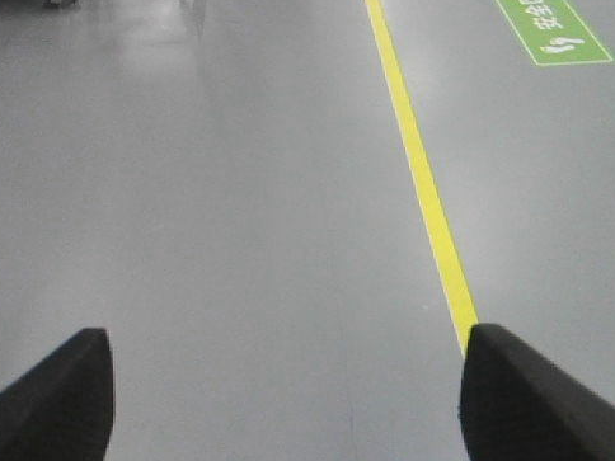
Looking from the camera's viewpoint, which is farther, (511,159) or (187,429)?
(511,159)

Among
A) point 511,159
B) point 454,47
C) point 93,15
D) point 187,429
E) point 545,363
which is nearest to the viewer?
point 545,363

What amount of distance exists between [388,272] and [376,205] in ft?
0.787

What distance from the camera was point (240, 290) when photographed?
1.447 m

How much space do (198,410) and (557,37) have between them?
6.018 ft

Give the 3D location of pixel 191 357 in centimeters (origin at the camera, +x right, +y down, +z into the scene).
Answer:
(-24.3, 26.6, 131.8)

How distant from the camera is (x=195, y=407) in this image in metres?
1.235

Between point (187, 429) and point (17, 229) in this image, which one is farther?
point (17, 229)

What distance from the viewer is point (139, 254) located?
1540 millimetres

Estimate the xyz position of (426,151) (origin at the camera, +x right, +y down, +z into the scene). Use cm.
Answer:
(34.0, -22.6, 180.4)

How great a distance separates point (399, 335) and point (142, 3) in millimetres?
1951

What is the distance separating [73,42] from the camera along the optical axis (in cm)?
237.3

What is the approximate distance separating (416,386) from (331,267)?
360 mm

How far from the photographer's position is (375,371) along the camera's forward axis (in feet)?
4.211

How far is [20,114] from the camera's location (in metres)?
2.020

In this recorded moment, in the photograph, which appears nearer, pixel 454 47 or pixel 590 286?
pixel 590 286

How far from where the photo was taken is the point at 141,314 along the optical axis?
1.405m

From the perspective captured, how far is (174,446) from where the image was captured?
117.8 cm

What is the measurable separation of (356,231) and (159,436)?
2.220 feet

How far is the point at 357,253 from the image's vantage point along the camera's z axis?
1.523m

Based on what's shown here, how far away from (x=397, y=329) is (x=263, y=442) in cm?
37.3

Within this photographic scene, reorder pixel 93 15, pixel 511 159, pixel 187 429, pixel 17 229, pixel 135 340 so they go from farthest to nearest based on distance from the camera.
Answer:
pixel 93 15
pixel 511 159
pixel 17 229
pixel 135 340
pixel 187 429

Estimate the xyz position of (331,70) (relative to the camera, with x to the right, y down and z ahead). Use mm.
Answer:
(81, -554, 2157)
